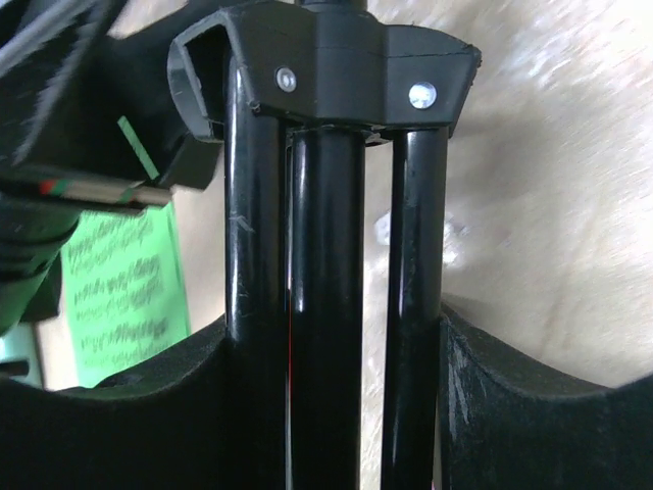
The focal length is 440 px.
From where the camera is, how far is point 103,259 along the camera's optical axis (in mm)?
345

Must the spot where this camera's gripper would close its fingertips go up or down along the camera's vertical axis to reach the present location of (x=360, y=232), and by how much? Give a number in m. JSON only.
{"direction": "up", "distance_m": 0.021}

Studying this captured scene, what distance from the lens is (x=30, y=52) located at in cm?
11.3

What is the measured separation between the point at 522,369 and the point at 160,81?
0.141 m

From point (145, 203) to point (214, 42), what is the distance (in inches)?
3.85

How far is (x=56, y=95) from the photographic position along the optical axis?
12.2cm

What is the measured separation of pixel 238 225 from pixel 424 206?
1.67 inches

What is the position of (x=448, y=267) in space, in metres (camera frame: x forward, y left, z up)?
(0.145, -0.040, -0.008)

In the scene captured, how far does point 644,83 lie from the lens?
105mm

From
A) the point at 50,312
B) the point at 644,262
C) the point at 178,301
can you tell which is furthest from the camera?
the point at 50,312

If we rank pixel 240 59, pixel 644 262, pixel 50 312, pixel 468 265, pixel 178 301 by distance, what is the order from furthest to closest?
pixel 50 312
pixel 178 301
pixel 468 265
pixel 644 262
pixel 240 59

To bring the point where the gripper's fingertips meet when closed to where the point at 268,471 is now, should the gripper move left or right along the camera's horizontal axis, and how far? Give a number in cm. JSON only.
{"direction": "left", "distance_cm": 1.8}

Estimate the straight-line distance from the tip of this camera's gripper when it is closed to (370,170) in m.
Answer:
0.049

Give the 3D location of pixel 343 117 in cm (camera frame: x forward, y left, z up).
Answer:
(9.4, -0.4, 2.7)

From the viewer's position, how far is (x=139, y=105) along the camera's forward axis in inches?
6.04

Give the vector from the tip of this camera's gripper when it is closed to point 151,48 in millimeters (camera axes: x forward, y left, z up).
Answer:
(2, 64, 83)

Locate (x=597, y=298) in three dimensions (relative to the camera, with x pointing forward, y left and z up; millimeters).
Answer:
(114, -73, -14)

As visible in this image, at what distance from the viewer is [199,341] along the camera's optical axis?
97mm

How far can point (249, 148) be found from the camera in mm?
91

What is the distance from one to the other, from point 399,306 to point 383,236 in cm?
5.9

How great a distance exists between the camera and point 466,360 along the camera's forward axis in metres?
0.086

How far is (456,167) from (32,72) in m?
0.121

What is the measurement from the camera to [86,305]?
14.77 inches

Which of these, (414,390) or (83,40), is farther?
(83,40)

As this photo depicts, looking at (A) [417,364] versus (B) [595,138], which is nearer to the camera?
(A) [417,364]

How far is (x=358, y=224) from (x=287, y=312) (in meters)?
0.026

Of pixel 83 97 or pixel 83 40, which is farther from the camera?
pixel 83 97
